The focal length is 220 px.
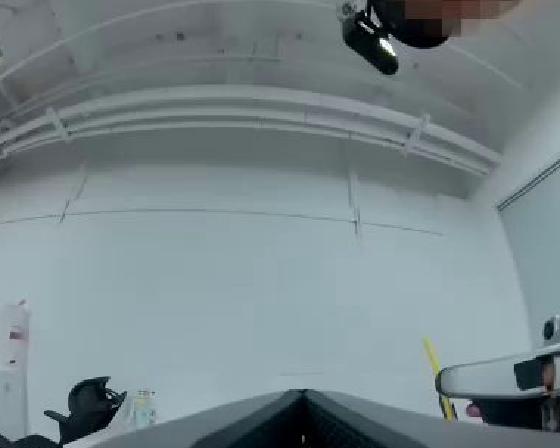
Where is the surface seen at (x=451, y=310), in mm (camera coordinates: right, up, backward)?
(1280, -582, -1284)

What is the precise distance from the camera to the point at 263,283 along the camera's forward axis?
4.449ft

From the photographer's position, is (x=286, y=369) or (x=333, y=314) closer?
(x=286, y=369)

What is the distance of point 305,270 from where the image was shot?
1.41 metres

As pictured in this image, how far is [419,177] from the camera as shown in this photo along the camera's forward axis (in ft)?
6.50

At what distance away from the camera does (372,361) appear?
109.9cm

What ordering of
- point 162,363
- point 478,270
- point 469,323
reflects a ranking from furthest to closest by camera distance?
1. point 478,270
2. point 469,323
3. point 162,363

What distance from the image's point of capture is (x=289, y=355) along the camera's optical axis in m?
1.12

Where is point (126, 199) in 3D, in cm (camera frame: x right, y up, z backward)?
(-125.5, 24.8, -169.4)

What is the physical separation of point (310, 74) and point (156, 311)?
83.43 inches

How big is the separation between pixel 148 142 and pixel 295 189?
1.54m

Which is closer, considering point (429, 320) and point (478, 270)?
point (429, 320)

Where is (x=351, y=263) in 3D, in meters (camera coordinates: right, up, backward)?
(0.490, -0.257, -1.457)

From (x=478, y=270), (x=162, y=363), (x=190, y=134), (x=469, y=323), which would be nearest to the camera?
(x=162, y=363)

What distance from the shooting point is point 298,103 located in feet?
5.18

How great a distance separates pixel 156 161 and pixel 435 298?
8.373ft

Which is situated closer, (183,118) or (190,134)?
(183,118)

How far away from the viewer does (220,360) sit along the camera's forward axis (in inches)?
43.08

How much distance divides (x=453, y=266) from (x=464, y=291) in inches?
8.96

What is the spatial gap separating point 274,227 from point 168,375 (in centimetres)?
116.9

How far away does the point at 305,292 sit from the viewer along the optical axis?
1334mm

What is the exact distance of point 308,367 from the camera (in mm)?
1083

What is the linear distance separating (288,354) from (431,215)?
1664mm
